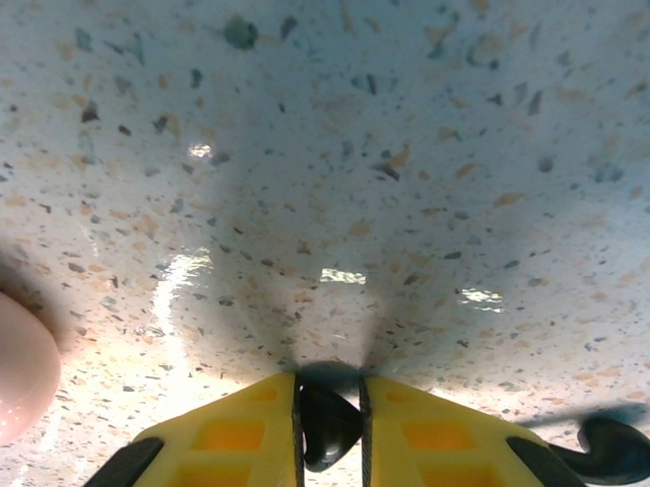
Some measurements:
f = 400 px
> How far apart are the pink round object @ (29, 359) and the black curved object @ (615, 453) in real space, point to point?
126mm
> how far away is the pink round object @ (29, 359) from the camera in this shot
72mm
